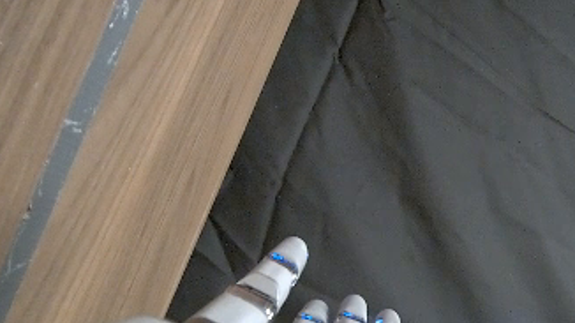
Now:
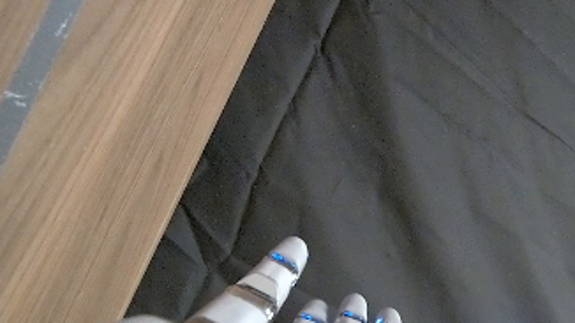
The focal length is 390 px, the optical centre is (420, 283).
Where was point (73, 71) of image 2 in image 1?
[121, 96]
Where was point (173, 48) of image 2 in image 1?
[206, 67]
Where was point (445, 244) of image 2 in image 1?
[466, 244]
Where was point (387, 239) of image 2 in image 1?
[409, 242]
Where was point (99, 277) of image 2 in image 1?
[139, 292]
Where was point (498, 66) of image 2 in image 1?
[513, 64]
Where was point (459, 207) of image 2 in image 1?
[479, 207]
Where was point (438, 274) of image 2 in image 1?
[460, 275]
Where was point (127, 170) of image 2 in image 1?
[165, 187]
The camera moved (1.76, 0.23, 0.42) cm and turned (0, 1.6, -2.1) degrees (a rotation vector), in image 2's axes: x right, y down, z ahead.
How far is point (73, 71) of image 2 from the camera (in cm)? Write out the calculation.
Same point in image 1: (121, 96)
Lens distortion: small, but non-square pixels can throw off triangulation
Depth ≈ 21.9 cm
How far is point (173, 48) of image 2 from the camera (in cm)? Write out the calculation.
Same point in image 1: (206, 67)
Lens distortion: small, but non-square pixels can throw off triangulation
Depth ≈ 30.2 cm
